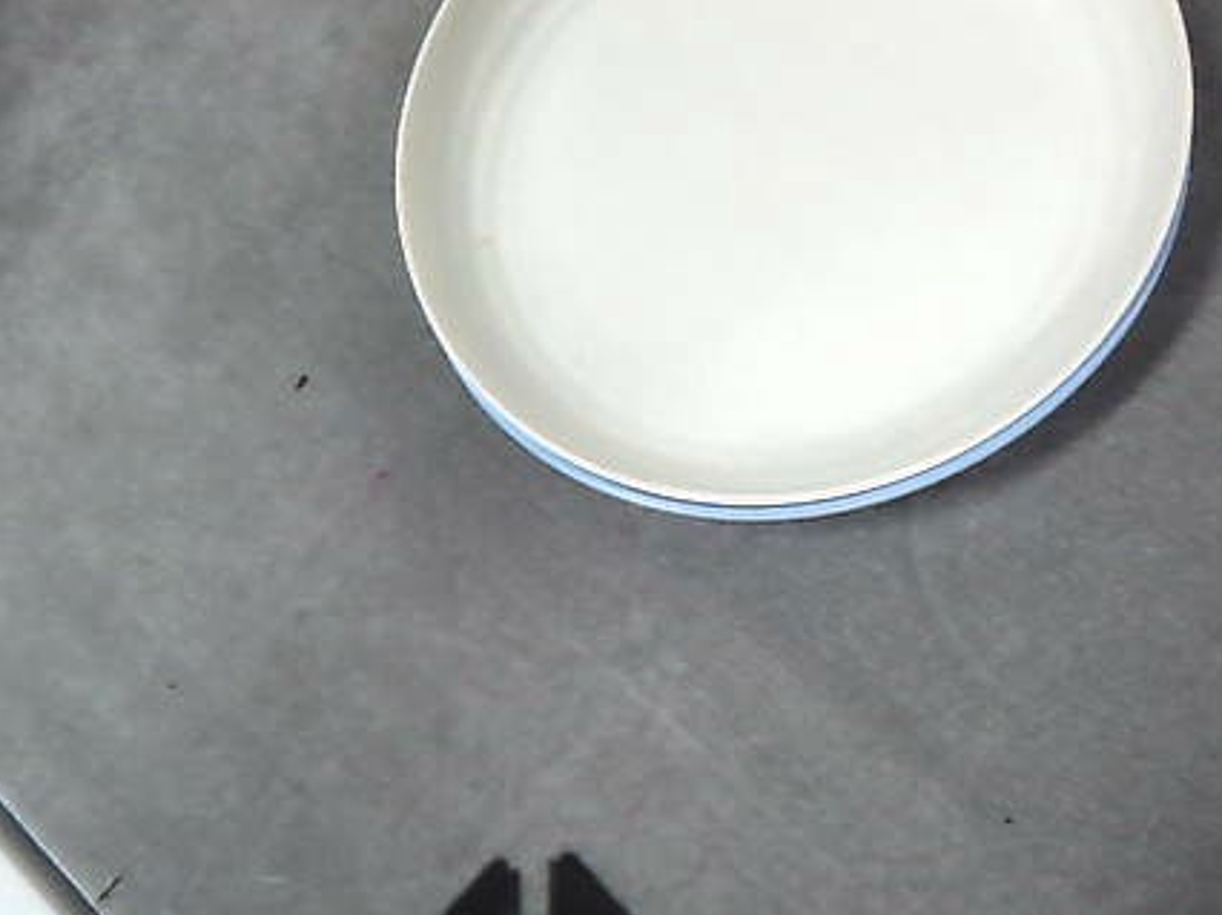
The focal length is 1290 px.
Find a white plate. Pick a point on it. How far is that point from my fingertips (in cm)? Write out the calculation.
Where the fingertips would meet: at (538, 900), depth ≈ 12.3 cm
White plate: at (787, 199), depth ≈ 35.6 cm
Forward = object depth − fingertip depth = 35.6 − 12.3 = 23.3 cm
Right of the fingertips ≈ 7.0 cm
Down from the fingertips ≈ -13.7 cm
Distance = √(forward² + right² + down²) = √(23.3² + 7.0² + (-13.7)²) = 27.9 cm
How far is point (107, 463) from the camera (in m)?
0.404
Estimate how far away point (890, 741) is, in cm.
31.6
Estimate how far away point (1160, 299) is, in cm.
32.9
